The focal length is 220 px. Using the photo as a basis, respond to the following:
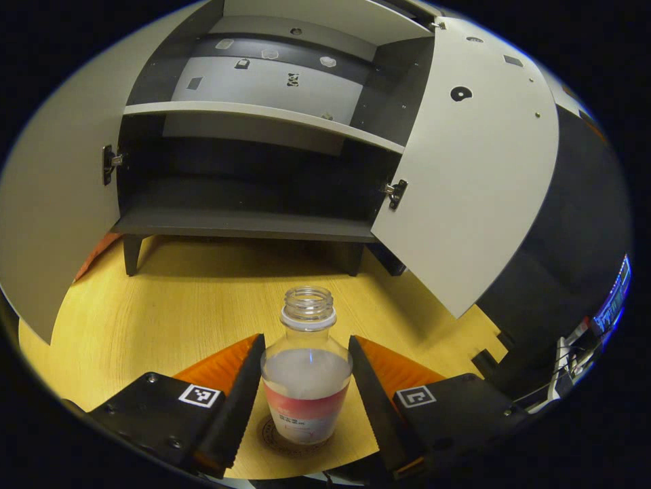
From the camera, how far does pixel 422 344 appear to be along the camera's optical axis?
345mm

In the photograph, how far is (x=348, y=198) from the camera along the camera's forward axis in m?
0.503

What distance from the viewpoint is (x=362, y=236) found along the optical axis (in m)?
0.380

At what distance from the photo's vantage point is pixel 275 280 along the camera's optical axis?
399mm

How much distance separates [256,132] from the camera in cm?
44.5

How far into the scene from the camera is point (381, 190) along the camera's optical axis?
36.9 cm

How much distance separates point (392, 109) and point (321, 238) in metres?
0.352

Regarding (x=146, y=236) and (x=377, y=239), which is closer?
(x=146, y=236)

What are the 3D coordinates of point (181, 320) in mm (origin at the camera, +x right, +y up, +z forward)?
(-212, -129, 252)

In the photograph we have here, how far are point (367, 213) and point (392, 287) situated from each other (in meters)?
0.206

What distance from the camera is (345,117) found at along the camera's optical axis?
19.77 inches

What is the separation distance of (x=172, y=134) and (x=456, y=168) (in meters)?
0.583

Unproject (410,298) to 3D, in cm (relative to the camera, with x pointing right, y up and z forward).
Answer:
(20.1, -14.2, 46.7)

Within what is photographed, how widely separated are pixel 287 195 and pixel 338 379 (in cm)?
41.7

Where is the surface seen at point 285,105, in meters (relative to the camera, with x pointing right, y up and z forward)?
(-0.092, 0.393, 0.430)

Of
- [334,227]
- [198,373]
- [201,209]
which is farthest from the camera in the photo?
[334,227]

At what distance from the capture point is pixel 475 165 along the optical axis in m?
0.220

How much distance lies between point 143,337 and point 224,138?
1.630ft

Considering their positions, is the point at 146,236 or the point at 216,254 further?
the point at 216,254

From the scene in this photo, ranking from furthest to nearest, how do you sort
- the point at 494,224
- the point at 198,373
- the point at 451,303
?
the point at 451,303
the point at 494,224
the point at 198,373

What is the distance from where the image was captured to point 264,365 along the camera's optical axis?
111 mm

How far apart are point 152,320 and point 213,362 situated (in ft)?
0.798

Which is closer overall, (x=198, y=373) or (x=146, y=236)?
(x=198, y=373)
